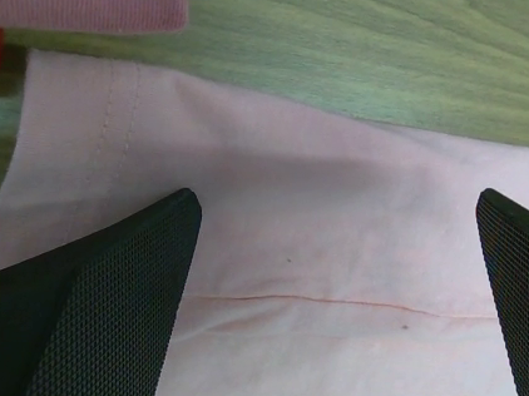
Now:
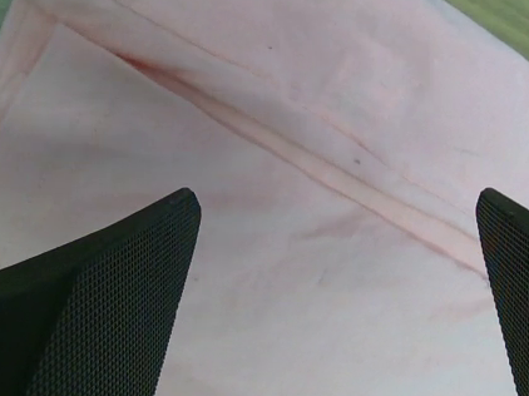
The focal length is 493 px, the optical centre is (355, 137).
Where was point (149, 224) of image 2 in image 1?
on the gripper
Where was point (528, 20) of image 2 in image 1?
[517, 94]
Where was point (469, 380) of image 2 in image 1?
out of view
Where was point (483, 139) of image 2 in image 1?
hidden
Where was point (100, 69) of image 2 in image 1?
hidden
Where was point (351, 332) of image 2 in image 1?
out of view
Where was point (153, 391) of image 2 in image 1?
on the gripper
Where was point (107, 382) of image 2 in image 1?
on the gripper
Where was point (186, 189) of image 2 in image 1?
on the gripper
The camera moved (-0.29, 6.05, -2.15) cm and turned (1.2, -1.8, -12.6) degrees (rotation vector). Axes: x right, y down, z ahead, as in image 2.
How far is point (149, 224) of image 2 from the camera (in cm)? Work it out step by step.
Same point in image 1: it moves with the camera, so can't triangulate
Estimated depth ≈ 11.5 cm
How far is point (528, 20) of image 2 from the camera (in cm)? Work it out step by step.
Same point in image 1: (517, 94)
Lens distortion: small
With the camera's turn undone = (517, 94) rotated by (-1.2, 1.8, 12.6) degrees = (539, 142)
Parallax in y = 142 - 20 = 122 px
Pixels from centre = 142 - 137 = 5 px
Depth = (focal length × move down - pixels from centre × move ahead) / parallax = (493 × 6.05 - 5 × (-2.15)) / 122 = (2982.65 - (-10.75)) / 122 = 2993.4 / 122 = 24.5 cm
